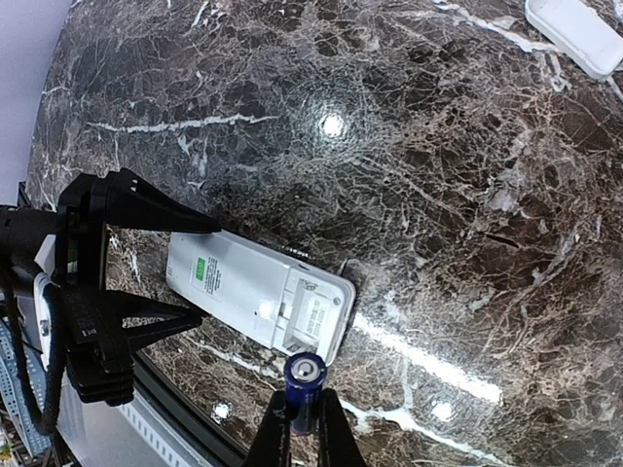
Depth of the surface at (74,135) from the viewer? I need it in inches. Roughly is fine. Roughly 14 in from the viewpoint.
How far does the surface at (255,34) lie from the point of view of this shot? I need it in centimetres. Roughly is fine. Maybe 20 cm.
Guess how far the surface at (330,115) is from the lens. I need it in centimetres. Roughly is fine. I'd estimate 18 cm.
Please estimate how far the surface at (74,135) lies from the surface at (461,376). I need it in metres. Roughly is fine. Straight line: 0.47 m.
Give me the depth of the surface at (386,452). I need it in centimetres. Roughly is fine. The surface at (386,452) sits about 17 cm away.
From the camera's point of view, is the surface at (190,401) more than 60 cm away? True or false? false
